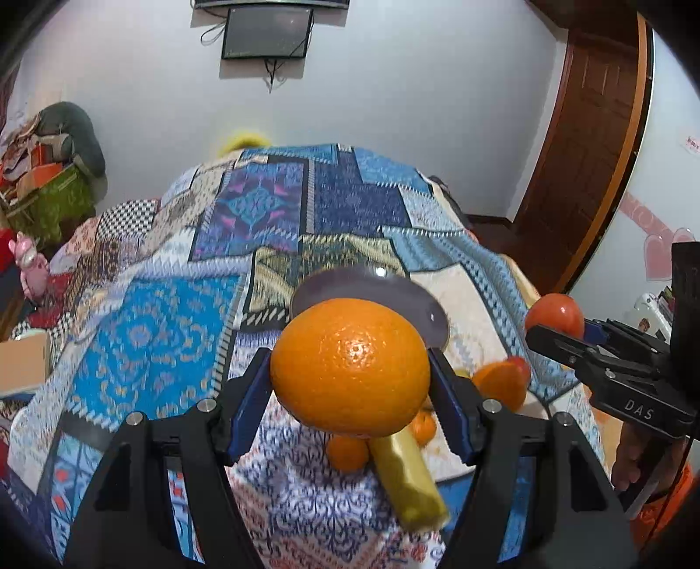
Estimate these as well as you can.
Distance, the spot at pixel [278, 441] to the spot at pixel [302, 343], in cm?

Approximately 15.3cm.

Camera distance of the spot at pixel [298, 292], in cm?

Looks like 33.4cm.

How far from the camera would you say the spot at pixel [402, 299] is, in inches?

That's 14.4in.

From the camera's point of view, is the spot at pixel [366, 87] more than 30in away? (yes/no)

Yes.

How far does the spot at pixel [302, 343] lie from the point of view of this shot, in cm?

It's about 9.2cm away.

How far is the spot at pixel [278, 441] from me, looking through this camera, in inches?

Estimated at 7.5in.

